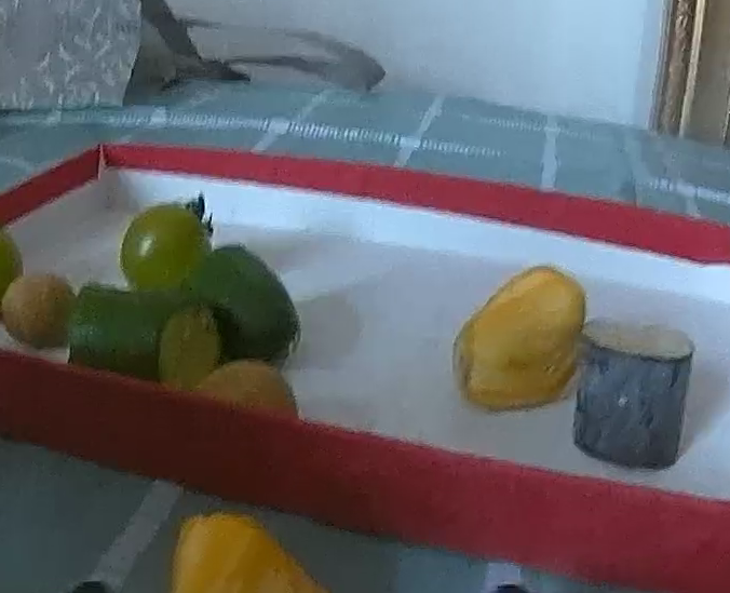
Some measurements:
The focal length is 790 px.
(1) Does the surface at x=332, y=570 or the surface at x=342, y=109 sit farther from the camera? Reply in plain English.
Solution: In this photo, of the surface at x=332, y=570 and the surface at x=342, y=109, the more distant one is the surface at x=342, y=109.
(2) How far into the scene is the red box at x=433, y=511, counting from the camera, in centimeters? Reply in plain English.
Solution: Along the camera's viewing axis, the red box at x=433, y=511 is 18.2cm out.
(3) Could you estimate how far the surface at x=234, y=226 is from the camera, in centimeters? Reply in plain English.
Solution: The surface at x=234, y=226 appears at a camera distance of 37.1cm.
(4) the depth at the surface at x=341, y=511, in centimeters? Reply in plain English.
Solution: The distance from the camera to the surface at x=341, y=511 is 19.1cm.
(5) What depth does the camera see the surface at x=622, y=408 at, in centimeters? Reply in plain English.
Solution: From the lens, the surface at x=622, y=408 is about 21.7cm away.
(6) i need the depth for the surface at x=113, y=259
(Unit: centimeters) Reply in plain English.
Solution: The camera depth at the surface at x=113, y=259 is 33.5cm.
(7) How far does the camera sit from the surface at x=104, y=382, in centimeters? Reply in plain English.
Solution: Along the camera's viewing axis, the surface at x=104, y=382 is 19.4cm out.
